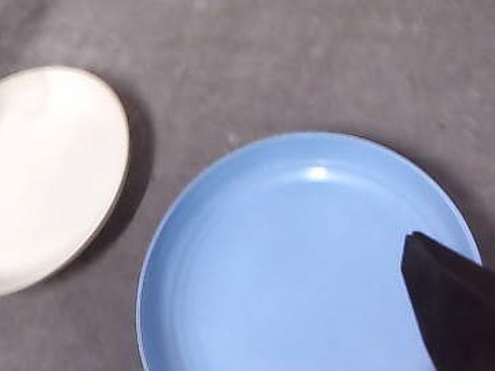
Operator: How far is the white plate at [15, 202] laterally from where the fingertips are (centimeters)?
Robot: 13.0cm left, roughly.
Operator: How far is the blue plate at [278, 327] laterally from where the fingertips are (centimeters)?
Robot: 6.1cm right, roughly.
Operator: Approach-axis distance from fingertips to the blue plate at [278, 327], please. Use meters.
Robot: Looks like 0.191m.
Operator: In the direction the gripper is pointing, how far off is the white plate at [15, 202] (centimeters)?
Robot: Something like 34.0cm.
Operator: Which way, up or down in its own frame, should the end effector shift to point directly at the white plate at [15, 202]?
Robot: Go down.
